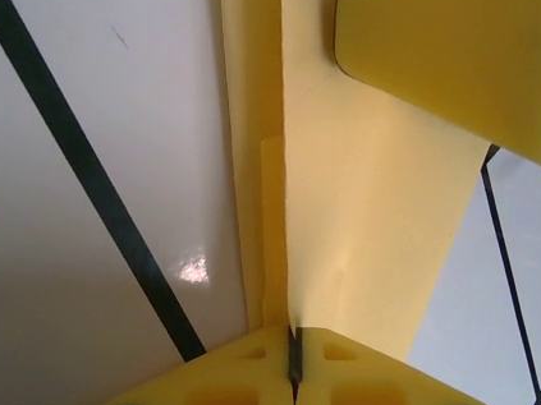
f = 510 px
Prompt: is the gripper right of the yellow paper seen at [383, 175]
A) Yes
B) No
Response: B

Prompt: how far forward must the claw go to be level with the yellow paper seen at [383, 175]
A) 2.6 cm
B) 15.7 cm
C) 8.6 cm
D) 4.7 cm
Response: A

